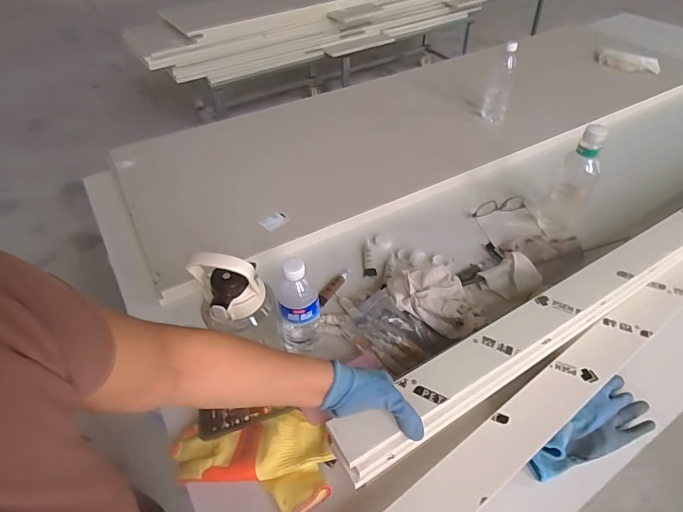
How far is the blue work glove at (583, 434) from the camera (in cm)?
62.2
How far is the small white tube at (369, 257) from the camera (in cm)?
89.6
